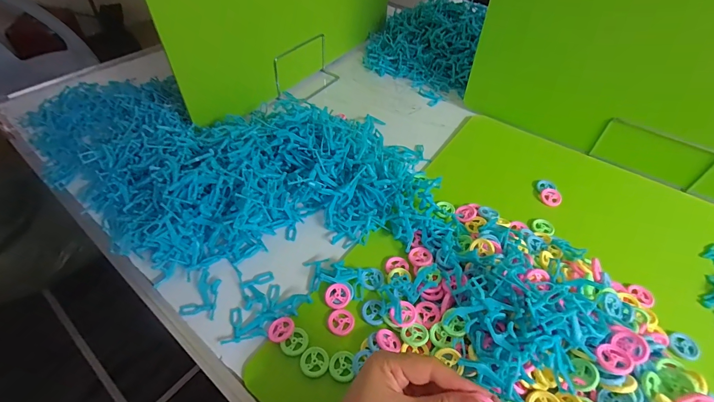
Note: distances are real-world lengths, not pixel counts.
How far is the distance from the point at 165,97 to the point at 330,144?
12.57 inches

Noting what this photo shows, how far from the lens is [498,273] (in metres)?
0.382

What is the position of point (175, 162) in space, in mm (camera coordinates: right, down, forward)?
(-227, -48, 438)

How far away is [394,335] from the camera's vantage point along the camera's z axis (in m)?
0.382

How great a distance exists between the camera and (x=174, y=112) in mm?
541

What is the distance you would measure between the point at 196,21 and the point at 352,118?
28.7 cm

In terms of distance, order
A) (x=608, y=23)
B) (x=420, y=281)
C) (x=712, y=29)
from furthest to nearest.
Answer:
(x=608, y=23), (x=712, y=29), (x=420, y=281)

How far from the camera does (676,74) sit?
0.610 metres

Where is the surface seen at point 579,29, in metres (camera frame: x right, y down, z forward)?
(0.421, -0.325, 0.666)

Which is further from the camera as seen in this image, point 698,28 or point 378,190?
point 698,28

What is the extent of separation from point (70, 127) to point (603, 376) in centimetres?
76.4

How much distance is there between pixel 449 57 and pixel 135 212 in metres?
0.627

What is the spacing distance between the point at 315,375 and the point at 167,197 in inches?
10.46

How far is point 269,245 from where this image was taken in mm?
464

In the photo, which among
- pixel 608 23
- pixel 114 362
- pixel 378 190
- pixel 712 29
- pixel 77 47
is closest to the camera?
pixel 378 190

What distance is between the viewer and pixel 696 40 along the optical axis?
586 millimetres

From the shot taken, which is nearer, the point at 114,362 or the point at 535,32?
the point at 535,32

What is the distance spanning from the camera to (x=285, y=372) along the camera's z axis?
35.6cm

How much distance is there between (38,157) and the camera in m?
0.510

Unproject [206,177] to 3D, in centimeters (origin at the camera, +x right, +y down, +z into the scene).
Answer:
(-19.1, -3.0, 44.5)

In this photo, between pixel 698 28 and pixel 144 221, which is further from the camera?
pixel 698 28

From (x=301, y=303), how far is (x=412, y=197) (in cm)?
21.5

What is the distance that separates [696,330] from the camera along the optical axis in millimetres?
408
